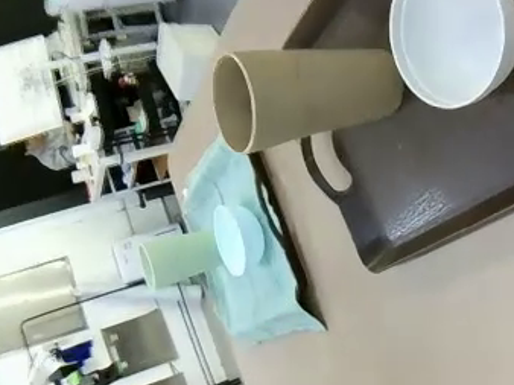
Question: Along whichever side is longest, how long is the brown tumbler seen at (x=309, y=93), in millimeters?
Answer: Best guess, 169 mm.

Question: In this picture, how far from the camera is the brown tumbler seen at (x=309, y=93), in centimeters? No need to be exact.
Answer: 42 cm.

